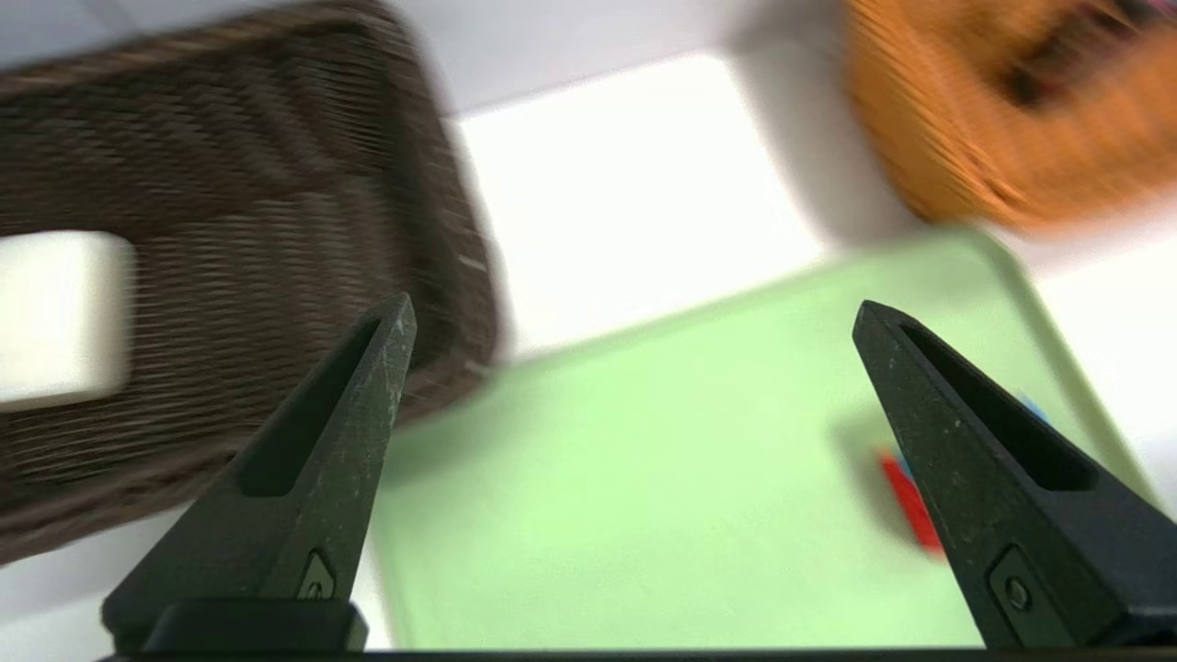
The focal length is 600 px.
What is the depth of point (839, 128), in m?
0.380
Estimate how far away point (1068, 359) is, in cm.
32.3
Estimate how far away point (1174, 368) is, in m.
0.336
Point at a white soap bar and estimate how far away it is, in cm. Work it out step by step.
Location: (59, 318)
Endpoints: (67, 231), (67, 404)
Size in the image = 404 − 231 = 173 px
Actual size ≈ 9.2 cm
Depth = focal length × actual size ÷ size in the image = 600 × 9.2 ÷ 173 = 31.9 cm
